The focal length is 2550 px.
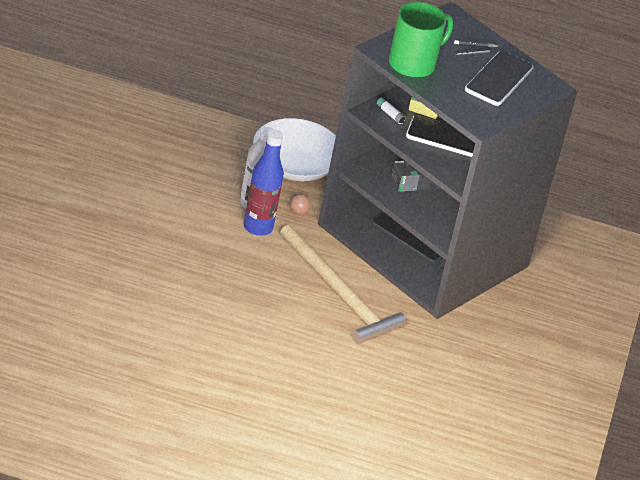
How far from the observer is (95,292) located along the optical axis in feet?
15.70

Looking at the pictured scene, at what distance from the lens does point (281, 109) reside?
644.7cm

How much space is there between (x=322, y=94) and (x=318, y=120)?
11.0 cm

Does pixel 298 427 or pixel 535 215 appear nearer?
pixel 298 427

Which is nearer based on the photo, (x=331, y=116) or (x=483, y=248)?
(x=483, y=248)

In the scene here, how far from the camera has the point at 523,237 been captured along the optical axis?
194.57 inches

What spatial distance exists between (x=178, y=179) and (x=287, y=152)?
0.25 meters

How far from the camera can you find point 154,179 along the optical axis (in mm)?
5058

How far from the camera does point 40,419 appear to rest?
4.51 meters

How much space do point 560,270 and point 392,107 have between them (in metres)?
0.51

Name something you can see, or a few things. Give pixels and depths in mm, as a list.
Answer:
- ball (300, 204): 5018 mm
- hammer (344, 292): 4859 mm

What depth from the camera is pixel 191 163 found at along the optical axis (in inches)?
201.33

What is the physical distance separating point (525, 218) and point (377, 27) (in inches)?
77.32

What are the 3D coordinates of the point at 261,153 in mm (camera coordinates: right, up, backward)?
(-113, 168, -4946)

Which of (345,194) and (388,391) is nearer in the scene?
(388,391)

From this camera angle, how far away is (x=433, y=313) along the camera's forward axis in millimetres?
4877

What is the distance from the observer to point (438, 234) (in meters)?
4.82

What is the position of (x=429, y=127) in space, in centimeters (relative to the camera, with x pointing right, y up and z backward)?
(20.7, 21.2, -482.0)
